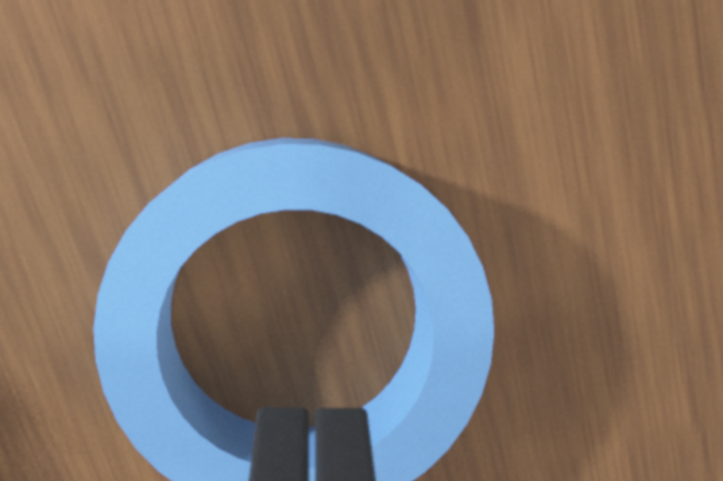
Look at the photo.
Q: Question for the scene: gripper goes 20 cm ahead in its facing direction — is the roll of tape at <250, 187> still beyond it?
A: no
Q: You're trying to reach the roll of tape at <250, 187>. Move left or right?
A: left
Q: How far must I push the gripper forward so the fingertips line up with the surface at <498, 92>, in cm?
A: 9.6 cm
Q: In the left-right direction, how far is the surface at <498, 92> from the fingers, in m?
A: 0.053 m to the right
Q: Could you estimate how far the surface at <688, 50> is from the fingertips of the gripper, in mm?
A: 158 mm
